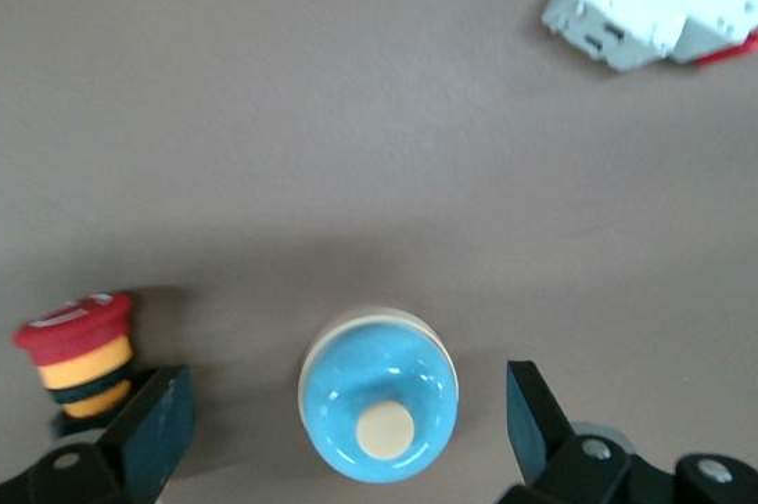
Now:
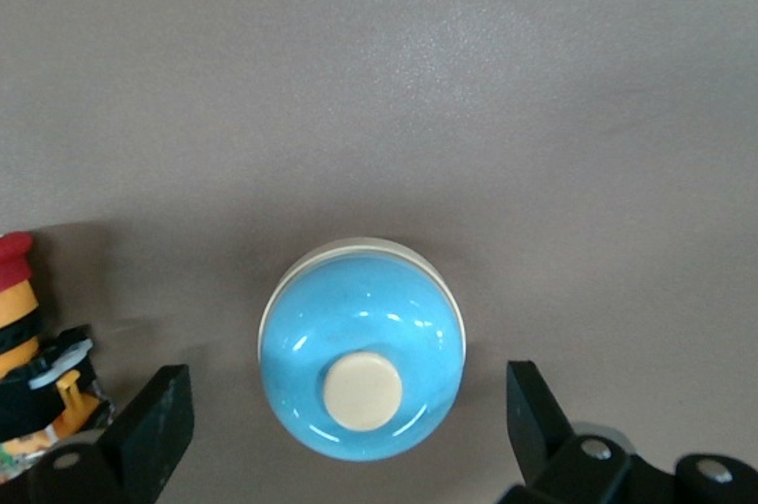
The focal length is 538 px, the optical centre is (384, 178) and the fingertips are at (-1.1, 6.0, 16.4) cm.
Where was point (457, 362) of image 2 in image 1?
[453, 405]
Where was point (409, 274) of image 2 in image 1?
[416, 339]
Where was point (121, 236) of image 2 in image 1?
[194, 297]
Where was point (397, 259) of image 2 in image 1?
[407, 327]
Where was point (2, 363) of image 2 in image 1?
[107, 397]
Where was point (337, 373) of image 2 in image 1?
[366, 417]
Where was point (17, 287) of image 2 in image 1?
[120, 340]
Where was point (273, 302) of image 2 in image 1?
[314, 356]
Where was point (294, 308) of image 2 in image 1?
[331, 364]
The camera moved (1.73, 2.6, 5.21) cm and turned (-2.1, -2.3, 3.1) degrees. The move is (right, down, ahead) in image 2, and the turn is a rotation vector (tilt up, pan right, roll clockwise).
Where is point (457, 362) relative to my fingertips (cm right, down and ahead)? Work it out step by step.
Match in image 1: (453, 405)
Lens distortion: small
Without the rotation = (453, 405) rotated by (2.1, 2.3, -3.1) degrees = (485, 379)
Disparity in x = 485 - 457 = 28 px
Pixels from centre = 485 - 384 = 101 px
Depth = (focal length × move right - pixels from centre × move ahead) / disparity = (538 × 1.73 - 101 × 5.21) / 28 = (930.74 - 526.21) / 28 = 404.53 / 28 = 14.4 cm
Right of the camera = (x - centre x) × depth / focal length = (457 - 384) × 14.4 / 538 = 2.0 cm
Down from the camera = (y - centre y) × depth / focal length = (362 - 178) × 14.4 / 538 = 4.9 cm
From the fingertips = (right, down, depth) - fingertips = (2.0, 4.9, 14.4) - (-1.1, 6.0, 16.4) = (3.1, -1.1, -2.0) cm
Between the fingers? maybe
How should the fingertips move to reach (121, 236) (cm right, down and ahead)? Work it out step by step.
Match in image 1: (194, 297)
Lens distortion: small
Without the rotation = (194, 297) rotated by (2.1, 2.3, -3.1) degrees = (225, 284)
Disparity in x = 225 - 121 = 104 px
Pixels from centre = 225 - 384 = -159 px
Depth = (focal length × move right - pixels from centre × move ahead) / disparity = (538 × 1.73 - (-159) × 5.21) / 104 = (930.74 - (-828.39)) / 104 = 1759.13 / 104 = 16.9 cm
Right of the camera = (x - centre x) × depth / focal length = (121 - 384) × 16.9 / 538 = -8.3 cm
Down from the camera = (y - centre y) × depth / focal length = (236 - 178) × 16.9 / 538 = 1.8 cm
From the fingertips = (right, down, depth) - fingertips = (-8.3, 1.8, 16.9) - (-1.1, 6.0, 16.4) = (-7.2, -4.2, 0.5) cm
Between the fingers? no
